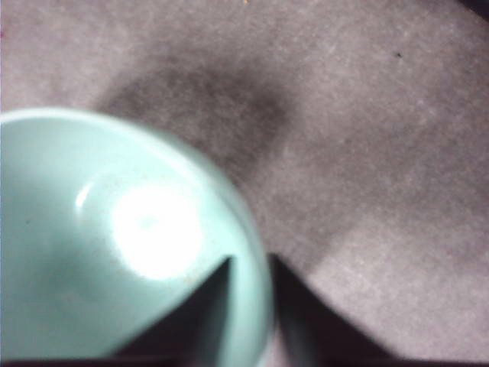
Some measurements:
- Is the separation between the mint-green bowl at pixel (119, 217) and the tool tip below 40 mm?
- No.
